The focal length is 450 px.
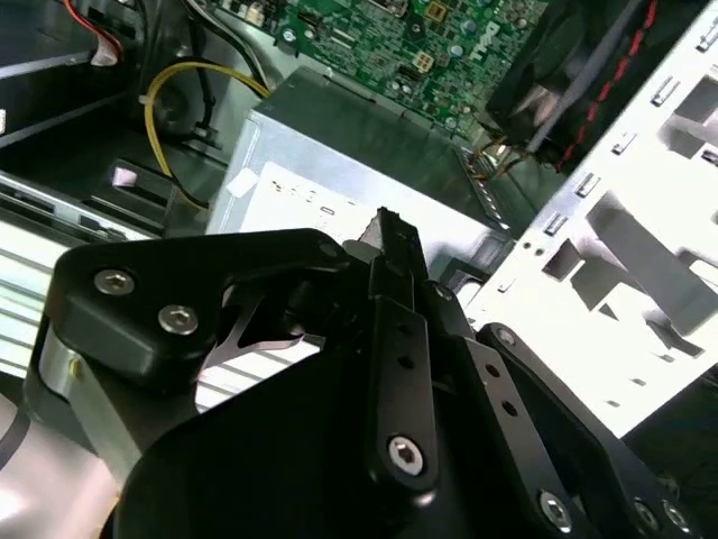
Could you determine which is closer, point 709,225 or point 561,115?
point 561,115

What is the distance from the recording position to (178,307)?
0.259ft

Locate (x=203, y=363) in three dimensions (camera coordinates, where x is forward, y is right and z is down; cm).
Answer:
(7.6, -2.6, 1.7)

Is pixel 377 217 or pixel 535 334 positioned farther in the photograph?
pixel 535 334

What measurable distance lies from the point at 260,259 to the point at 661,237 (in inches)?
15.93

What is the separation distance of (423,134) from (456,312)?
0.236m

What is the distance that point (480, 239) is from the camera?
0.740ft

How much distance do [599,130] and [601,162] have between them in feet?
0.044

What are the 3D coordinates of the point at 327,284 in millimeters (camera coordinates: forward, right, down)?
(115, -8, 5)

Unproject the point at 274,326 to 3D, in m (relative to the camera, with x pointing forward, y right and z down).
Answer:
(0.113, -0.021, 0.015)

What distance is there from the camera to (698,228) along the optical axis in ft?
1.242

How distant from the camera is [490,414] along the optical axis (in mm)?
81

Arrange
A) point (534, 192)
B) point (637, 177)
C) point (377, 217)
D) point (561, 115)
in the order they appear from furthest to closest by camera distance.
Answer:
1. point (637, 177)
2. point (534, 192)
3. point (561, 115)
4. point (377, 217)

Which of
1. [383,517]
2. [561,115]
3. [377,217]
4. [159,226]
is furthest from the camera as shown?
[159,226]

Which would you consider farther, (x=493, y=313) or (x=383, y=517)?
(x=493, y=313)

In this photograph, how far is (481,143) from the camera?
1.029ft

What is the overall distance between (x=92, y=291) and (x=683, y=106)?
1.257 ft

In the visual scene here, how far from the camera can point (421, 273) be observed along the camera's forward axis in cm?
13.4

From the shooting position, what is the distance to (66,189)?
0.807ft

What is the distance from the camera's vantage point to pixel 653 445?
1780 mm

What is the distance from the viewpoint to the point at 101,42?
26.1 centimetres

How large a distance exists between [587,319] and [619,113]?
31.4 cm

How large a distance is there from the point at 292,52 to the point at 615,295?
35.7cm
